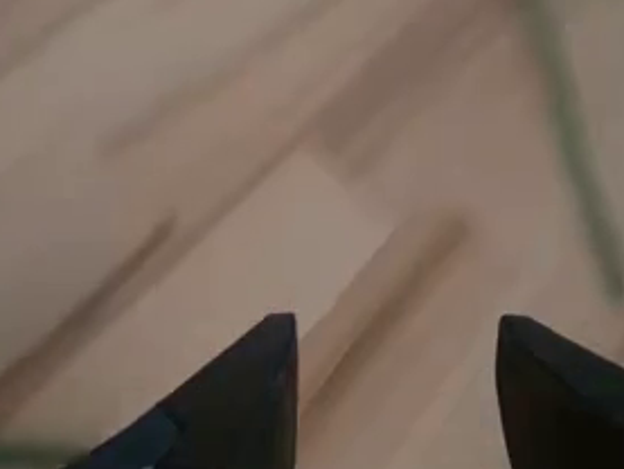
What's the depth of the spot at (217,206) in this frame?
222 millimetres

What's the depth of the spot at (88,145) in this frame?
212 millimetres

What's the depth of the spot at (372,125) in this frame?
249 millimetres

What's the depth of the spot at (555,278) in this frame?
263 millimetres

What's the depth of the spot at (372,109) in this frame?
250 millimetres

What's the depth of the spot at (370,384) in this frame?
228 millimetres

